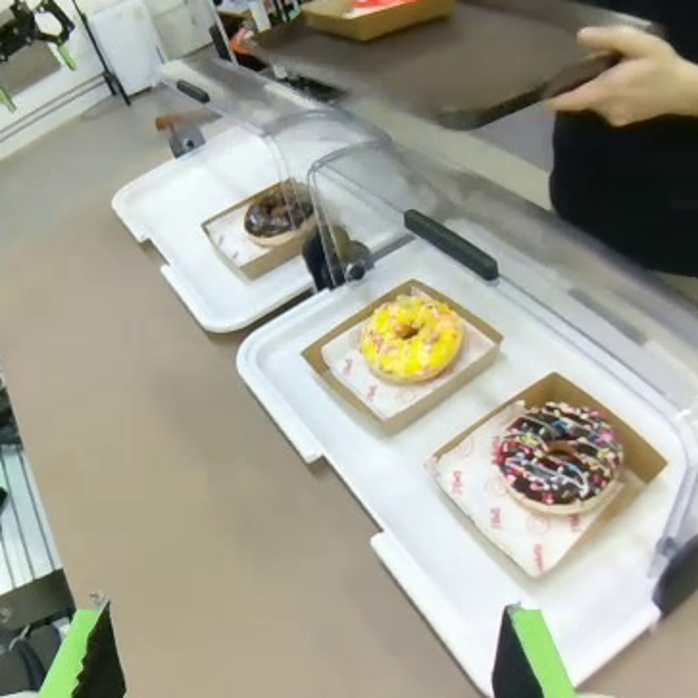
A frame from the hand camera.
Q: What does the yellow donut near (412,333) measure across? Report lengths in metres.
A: I'd put it at 0.093 m.
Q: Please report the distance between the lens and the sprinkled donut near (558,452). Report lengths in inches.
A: The sprinkled donut near (558,452) sits about 19.3 in away.
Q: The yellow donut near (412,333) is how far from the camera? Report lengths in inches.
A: Looks like 25.1 in.
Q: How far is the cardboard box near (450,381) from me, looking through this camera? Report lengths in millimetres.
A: Somewhere near 591 mm.
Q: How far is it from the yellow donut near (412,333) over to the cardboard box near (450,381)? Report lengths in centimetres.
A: It comes to 7.0 cm.
